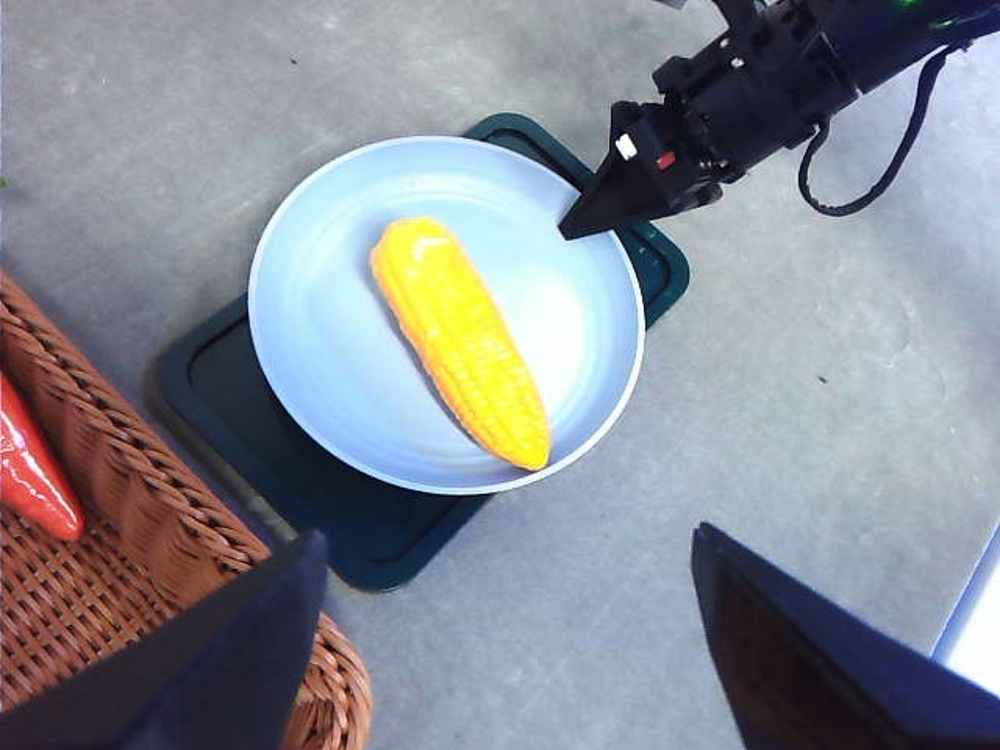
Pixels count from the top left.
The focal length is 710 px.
In normalised coordinates running from -1 at the right edge to +1 at the left edge, is the wicker basket at (161, 546)'s horizontal coordinate positive or negative?
(A) positive
(B) negative
(A) positive
If the wicker basket at (161, 546) is the target, which direction of camera turn would worsen the aim, left or right?
(A) right
(B) left
(A) right
